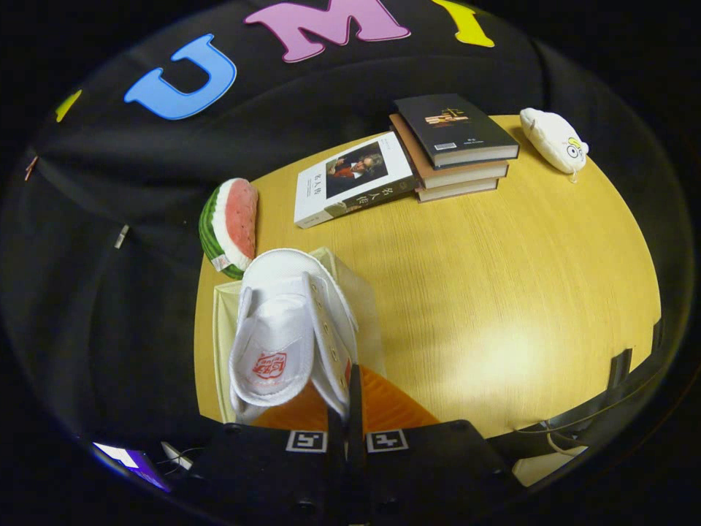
Camera-wise, the watermelon-slice plush near (232, 225) or the storage box near (223, 343), which is closer? Answer in a sentence.
The closer one is the storage box.
how far is it the white-cover book near (351, 179) to the table near (515, 292)
Answer in a sentence.
I'd say 0.387m.
Along the viewing direction, how far away is the spot at pixel (434, 154)? Tell me briefly.
0.335m.
Which is farther out, the table near (515, 292) or the spot at pixel (418, 262)? Answer in a sentence.
It's the spot at pixel (418, 262).
Which sits in front relative to the camera, the spot at pixel (394, 223) or the spot at pixel (492, 267)? Tell me briefly.
The spot at pixel (492, 267).
Give me the depth of the spot at pixel (446, 312). Tell me briefly.
Maybe 0.354m.
Which of these two is further from the camera: the spot at pixel (504, 143), the white-cover book near (351, 179)? Answer in a sentence.
That's the white-cover book near (351, 179).
Estimate the distance that separates the watermelon-slice plush near (232, 225) and the storage box near (223, 343). Tell me briefly.
Roughly 0.327m.
